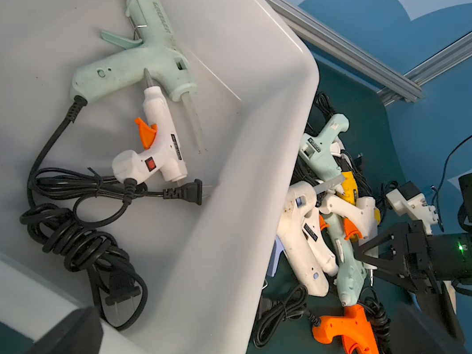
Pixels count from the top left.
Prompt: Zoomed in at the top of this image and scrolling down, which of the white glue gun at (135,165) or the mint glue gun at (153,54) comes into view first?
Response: the mint glue gun

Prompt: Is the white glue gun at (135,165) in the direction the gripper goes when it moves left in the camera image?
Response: yes

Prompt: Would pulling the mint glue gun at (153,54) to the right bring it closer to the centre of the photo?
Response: yes

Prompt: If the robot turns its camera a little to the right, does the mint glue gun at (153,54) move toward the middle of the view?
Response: no

